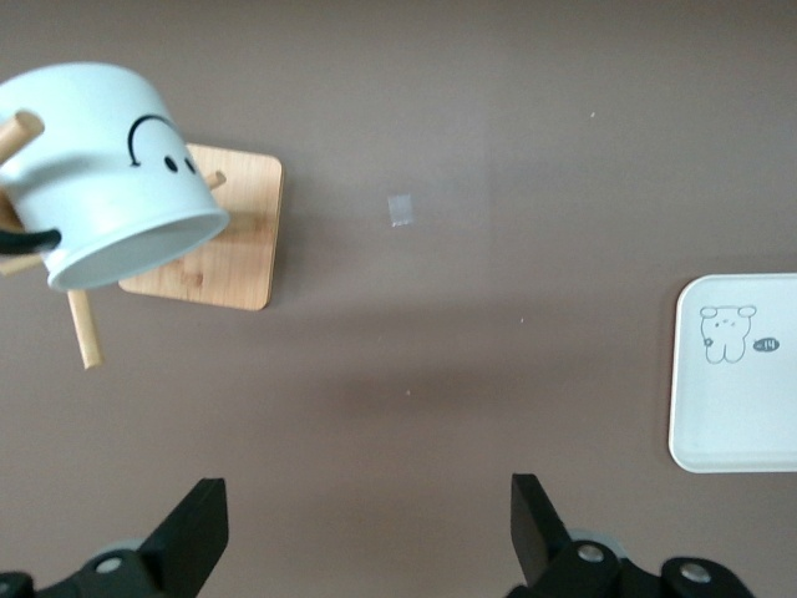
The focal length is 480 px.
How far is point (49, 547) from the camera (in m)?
0.564
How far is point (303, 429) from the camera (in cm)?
53.8
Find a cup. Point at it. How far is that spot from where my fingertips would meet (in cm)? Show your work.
Where the fingertips would meet: at (372, 486), depth ~ 16.4 cm
Cup: at (112, 168), depth ~ 22.6 cm
Forward = object depth - fingertip depth = 22.6 - 16.4 = 6.2 cm
Right of the fingertips ~ -12.7 cm
Down from the fingertips ~ -12.6 cm
Straight-line distance = sqrt(forward**2 + right**2 + down**2) = sqrt(6.2**2 + (-12.7)**2 + (-12.6)**2) = 18.9 cm
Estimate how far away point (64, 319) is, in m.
0.525
